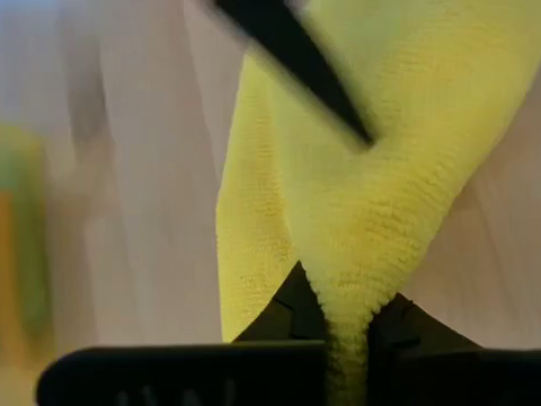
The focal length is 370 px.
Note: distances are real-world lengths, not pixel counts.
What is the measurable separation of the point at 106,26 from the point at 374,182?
1.009 ft

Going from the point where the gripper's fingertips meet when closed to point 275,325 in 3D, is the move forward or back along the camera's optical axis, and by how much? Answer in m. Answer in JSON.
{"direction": "back", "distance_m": 0.046}

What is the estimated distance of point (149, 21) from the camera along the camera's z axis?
0.284m

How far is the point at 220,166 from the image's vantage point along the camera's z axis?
239 millimetres

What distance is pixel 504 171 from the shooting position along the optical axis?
6.18 inches

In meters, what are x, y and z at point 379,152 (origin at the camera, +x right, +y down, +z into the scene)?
(0.029, -0.013, 0.094)

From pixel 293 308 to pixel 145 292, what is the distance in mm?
222

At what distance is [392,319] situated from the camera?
63 mm

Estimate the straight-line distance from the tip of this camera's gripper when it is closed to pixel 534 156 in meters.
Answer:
0.115

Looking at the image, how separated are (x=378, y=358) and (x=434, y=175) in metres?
0.051

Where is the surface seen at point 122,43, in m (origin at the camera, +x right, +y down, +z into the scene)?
(-0.118, -0.127, 0.299)

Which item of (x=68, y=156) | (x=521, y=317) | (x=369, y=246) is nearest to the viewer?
(x=369, y=246)

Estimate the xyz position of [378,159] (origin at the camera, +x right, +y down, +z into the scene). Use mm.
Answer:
(28, -11, 93)

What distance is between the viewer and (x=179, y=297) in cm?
24.9

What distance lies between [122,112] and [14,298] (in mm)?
169

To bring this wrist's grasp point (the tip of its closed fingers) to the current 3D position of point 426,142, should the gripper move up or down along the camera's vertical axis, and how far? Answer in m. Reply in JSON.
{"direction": "up", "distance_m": 0.036}

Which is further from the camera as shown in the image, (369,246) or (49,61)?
(49,61)

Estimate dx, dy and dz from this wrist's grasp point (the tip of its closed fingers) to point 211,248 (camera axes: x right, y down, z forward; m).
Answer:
(-0.055, 0.009, 0.129)

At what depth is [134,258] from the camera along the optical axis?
0.273 metres

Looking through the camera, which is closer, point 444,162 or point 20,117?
point 444,162

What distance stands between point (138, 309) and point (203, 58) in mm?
183

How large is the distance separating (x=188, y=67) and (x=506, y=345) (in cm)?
25.0

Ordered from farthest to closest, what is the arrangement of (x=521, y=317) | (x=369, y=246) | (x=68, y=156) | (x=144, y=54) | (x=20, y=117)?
(x=20, y=117)
(x=68, y=156)
(x=144, y=54)
(x=521, y=317)
(x=369, y=246)

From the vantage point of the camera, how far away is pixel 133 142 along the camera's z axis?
28.3 cm

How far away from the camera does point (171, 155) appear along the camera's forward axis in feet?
0.860

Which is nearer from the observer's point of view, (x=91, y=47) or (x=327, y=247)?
(x=327, y=247)

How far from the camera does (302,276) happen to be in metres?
0.083
